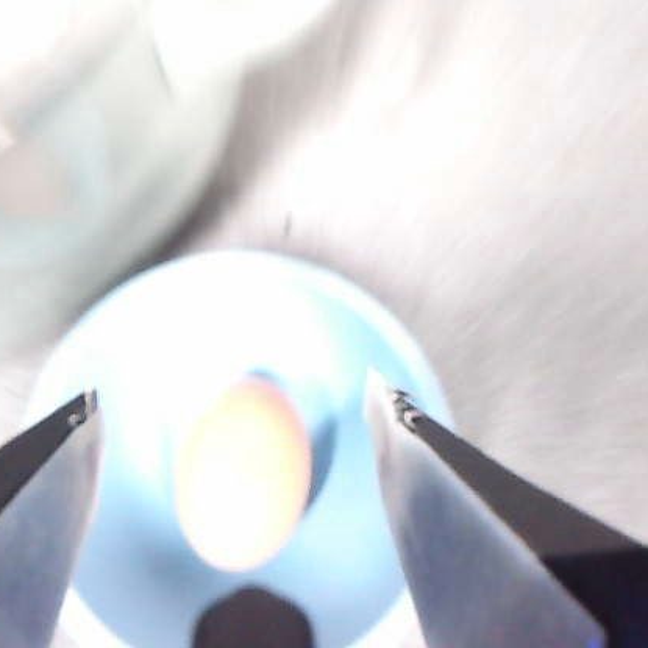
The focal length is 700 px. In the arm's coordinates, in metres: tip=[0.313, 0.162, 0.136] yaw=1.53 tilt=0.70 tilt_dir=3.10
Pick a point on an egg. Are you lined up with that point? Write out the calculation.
Egg: at (245, 473)
Going straight down, the gripper lands at: (237, 444)
Offset right in the picture ≈ 0.002 m
Offset up in the picture ≈ -0.009 m
Picture right, in the arm's axes = (cos(yaw), sin(yaw)) = (cos(1.53), sin(1.53)) = (0.041, 0.999)
Picture up, in the arm's axes = (-sin(yaw), cos(yaw)) = (-0.999, 0.041)
Move = offset right · picture right + offset up · picture up = 0.002 · (0.041, 0.999) + (-0.009) · (-0.999, 0.041) = (0.009, 0.002) m
New position = tip + move = (0.313, 0.162) + (0.009, 0.002) = (0.322, 0.164) m
Length of the move = √(0.009² + 0.002²) = 0.009 m
Lined up (within 0.02 m)? 0.009 < 0.02, so yes
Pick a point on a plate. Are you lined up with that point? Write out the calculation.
Plate: at (121, 352)
Going straight down, the gripper lands at: (237, 444)
Offset right in the picture ≈ -0.037 m
Offset up in the picture ≈ 0.028 m
Picture right, in the arm's axes = (cos(yaw), sin(yaw)) = (cos(1.53), sin(1.53)) = (0.041, 0.999)
Picture up, in the arm's axes = (-sin(yaw), cos(yaw)) = (-0.999, 0.041)
Move = offset right · picture right + offset up · picture up = -0.037 · (0.041, 0.999) + 0.028 · (-0.999, 0.041) = (-0.029, -0.036) m
New position = tip + move = (0.313, 0.162) + (-0.029, -0.036) = (0.284, 0.126) m
Length of the move = √((-0.029)² + (-0.036)²) = 0.046 m
Lined up (within 0.02 m)? 0.046 ≥ 0.02, so no
